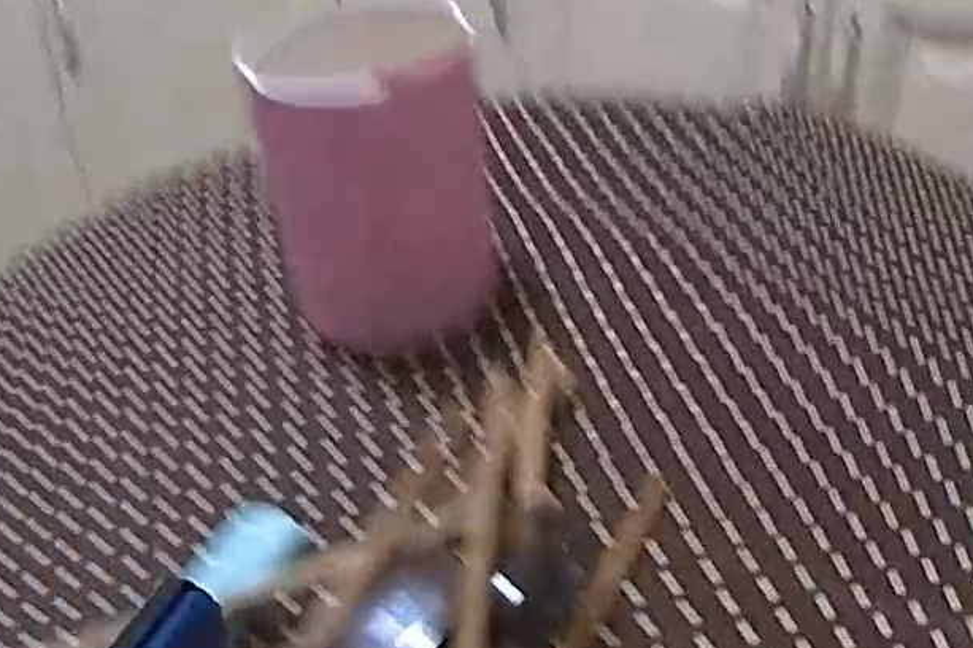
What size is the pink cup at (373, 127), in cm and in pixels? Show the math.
Real size ≈ 13.4 cm
Endpoints: (344, 2), (425, 345)
Size in pixels = √((425 - 344)² + (345 - 2)²) = 352 px
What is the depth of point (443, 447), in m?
0.318
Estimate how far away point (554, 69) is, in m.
1.089
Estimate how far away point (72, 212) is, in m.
1.157
